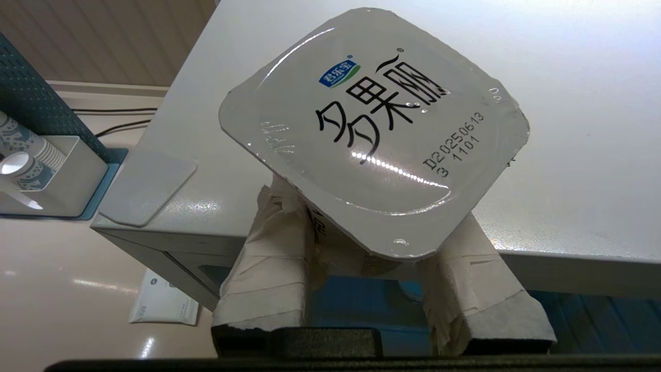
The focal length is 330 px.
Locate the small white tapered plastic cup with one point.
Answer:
[374, 131]

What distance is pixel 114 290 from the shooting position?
1.955ft

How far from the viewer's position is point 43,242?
2.183 feet

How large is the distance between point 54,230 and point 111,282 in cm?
19.8

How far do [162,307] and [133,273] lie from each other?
98mm

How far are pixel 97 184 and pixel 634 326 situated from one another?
91.6 cm

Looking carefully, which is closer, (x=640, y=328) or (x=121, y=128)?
(x=640, y=328)

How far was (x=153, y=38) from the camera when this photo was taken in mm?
811

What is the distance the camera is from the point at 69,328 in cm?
57.1

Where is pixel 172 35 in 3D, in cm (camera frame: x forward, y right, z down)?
(79.8, -38.0, -36.0)

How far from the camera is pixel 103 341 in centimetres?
55.3

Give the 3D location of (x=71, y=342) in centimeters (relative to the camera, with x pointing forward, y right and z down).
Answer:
(55.8, -43.5, 26.0)

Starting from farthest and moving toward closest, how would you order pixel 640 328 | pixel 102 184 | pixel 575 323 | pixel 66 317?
pixel 102 184 > pixel 66 317 > pixel 575 323 > pixel 640 328

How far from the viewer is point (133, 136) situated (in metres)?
0.795

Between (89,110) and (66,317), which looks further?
(89,110)

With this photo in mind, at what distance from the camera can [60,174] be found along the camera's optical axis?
0.660 m

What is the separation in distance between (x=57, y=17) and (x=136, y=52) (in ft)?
0.574

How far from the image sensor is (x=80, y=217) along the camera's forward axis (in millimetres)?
690
